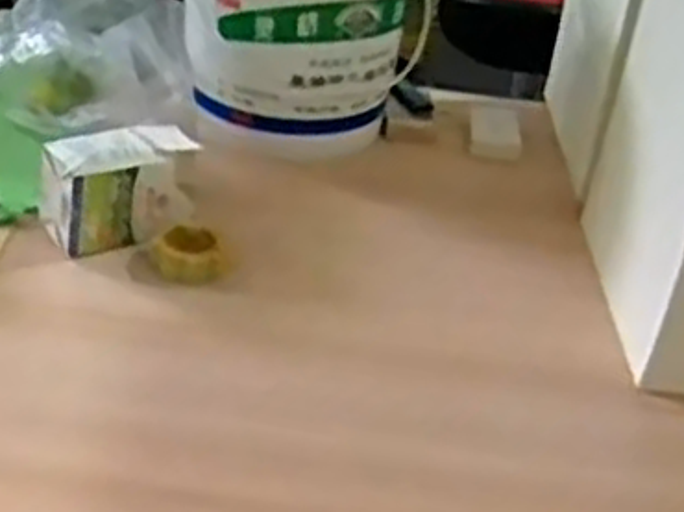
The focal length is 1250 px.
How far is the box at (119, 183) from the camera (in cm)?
108.0
